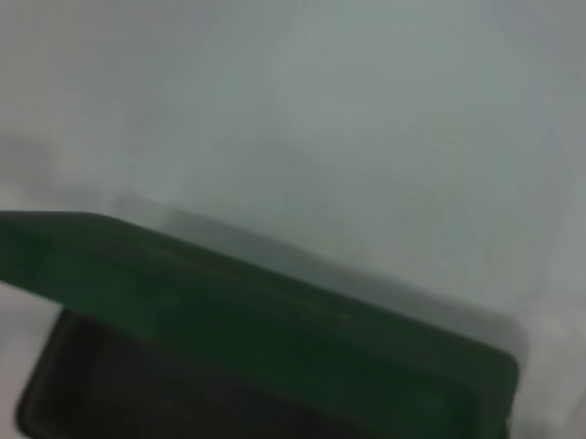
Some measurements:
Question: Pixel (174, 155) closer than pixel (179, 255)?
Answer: no

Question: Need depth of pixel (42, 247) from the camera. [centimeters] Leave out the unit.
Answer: 27.5

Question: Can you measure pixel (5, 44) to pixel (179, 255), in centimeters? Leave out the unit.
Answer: 15.4

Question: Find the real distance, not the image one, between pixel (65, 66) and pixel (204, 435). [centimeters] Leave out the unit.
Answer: 16.5

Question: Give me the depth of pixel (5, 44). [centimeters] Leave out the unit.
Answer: 39.8

